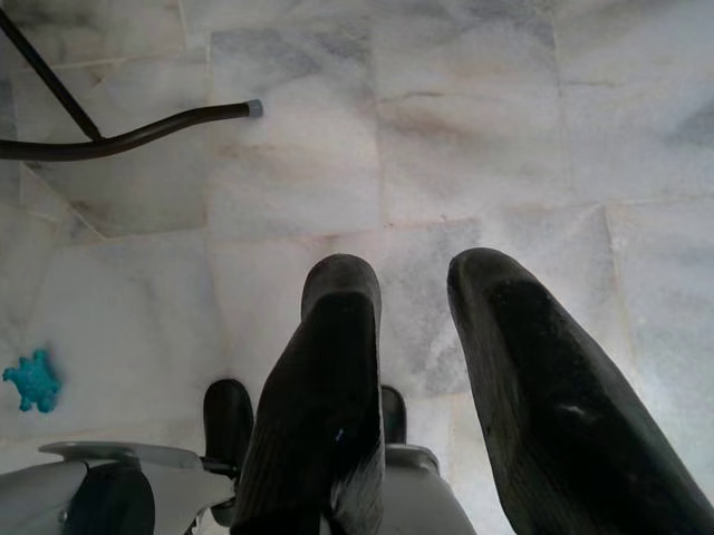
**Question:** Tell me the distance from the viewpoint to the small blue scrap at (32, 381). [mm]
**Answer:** Approximately 651 millimetres

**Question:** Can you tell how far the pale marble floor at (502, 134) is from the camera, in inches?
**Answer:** Approximately 26.5 inches

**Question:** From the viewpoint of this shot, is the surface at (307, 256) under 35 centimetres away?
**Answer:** No

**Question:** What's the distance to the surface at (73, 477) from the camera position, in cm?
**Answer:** Approximately 30.4 centimetres

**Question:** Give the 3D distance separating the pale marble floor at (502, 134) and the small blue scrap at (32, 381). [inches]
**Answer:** Approximately 30.6 inches

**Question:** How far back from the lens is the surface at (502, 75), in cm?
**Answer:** Approximately 68.7 centimetres

